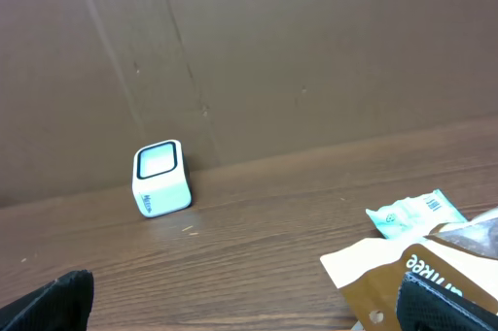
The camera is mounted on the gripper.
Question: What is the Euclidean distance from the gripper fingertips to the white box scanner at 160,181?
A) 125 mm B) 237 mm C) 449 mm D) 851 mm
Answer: C

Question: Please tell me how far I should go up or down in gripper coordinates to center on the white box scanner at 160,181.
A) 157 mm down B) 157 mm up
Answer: A

